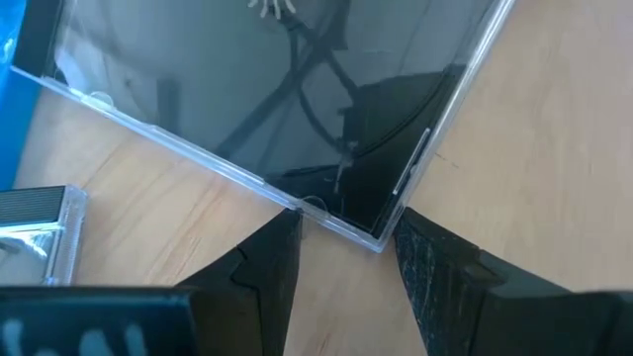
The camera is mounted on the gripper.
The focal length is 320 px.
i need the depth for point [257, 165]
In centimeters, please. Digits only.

11.4

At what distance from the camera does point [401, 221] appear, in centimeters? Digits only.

9.8

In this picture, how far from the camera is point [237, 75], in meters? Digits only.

0.122

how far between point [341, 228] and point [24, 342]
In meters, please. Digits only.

0.087

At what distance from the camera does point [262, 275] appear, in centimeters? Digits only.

6.5

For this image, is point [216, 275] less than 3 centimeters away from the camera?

nope

